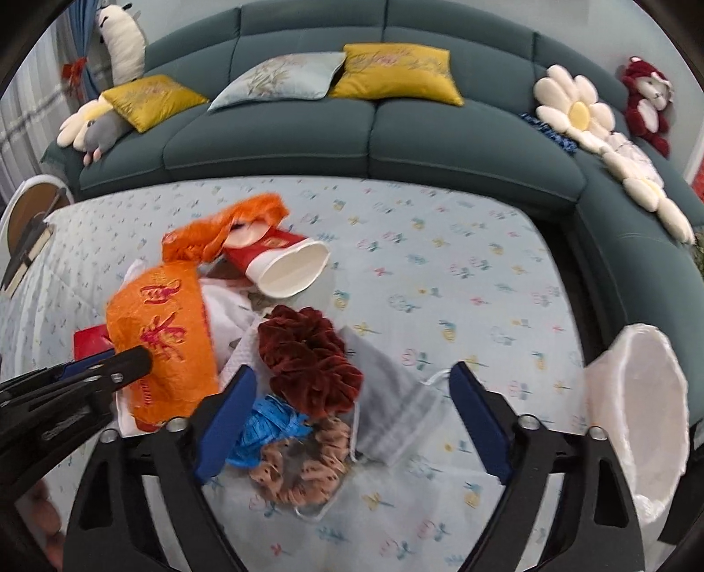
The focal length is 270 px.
closer to camera (the teal sofa @ 374,131 vs the tan scrunchie @ 299,470): The tan scrunchie.
the grey face mask @ 391,395 depth (from camera): 190 mm.
lens-to-dark red scrunchie @ 307,352 distance: 166 mm.
the red paper cup @ 281,259 camera distance: 215 mm.
point 408,291 depth (from camera): 249 mm.
point 280,286 minus point 349,390 depth: 60 mm.
